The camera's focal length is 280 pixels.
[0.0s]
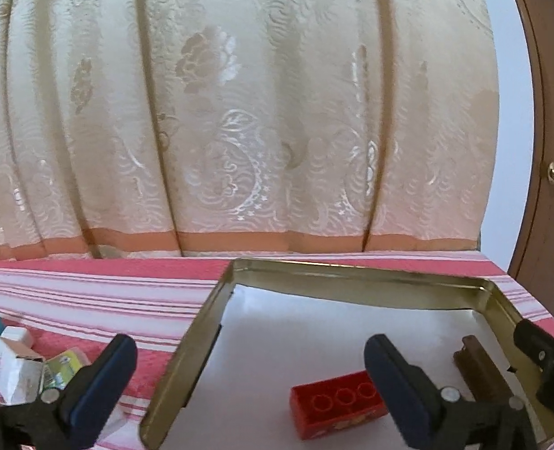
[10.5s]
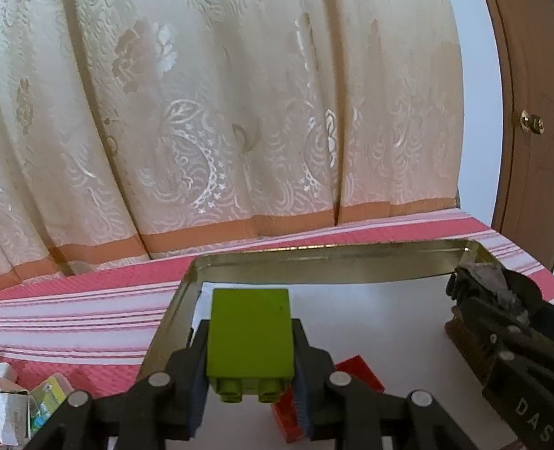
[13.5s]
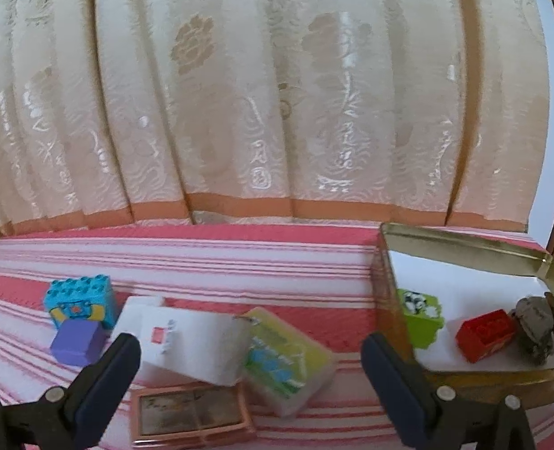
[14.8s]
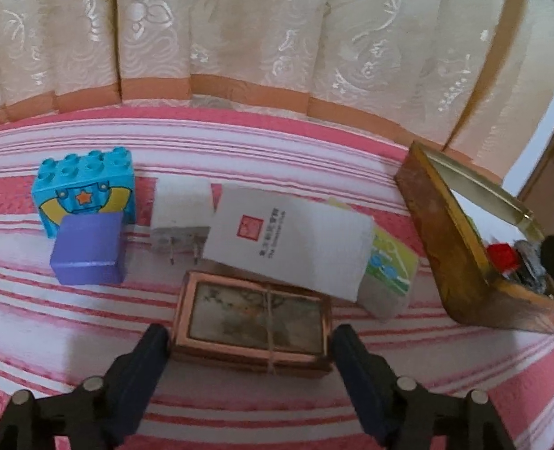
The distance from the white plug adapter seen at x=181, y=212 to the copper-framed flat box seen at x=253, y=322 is 74 mm.
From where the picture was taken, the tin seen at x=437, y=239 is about 201 mm away.
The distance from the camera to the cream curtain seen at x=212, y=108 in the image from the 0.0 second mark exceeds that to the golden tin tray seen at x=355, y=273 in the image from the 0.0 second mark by 47 mm.
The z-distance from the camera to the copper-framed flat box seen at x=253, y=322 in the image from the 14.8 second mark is 111 mm.
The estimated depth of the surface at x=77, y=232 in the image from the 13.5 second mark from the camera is 380 mm.
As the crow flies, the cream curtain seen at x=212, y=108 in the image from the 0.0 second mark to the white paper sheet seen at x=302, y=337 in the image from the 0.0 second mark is 270 mm.
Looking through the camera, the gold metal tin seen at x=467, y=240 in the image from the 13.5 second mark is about 274 mm away.
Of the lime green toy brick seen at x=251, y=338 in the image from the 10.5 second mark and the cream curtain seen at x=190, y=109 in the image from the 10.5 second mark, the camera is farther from the cream curtain.
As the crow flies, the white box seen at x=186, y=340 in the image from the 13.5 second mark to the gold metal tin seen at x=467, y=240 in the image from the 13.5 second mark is 318 mm.
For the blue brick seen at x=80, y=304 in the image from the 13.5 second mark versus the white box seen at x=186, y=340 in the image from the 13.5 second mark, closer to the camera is the white box.
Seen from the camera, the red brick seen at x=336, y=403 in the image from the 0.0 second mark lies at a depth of 139 mm.
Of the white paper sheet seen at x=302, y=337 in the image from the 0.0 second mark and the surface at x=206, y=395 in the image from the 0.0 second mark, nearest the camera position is the surface at x=206, y=395 in the image from the 0.0 second mark.
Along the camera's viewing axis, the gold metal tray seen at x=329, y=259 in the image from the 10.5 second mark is 249 mm out.
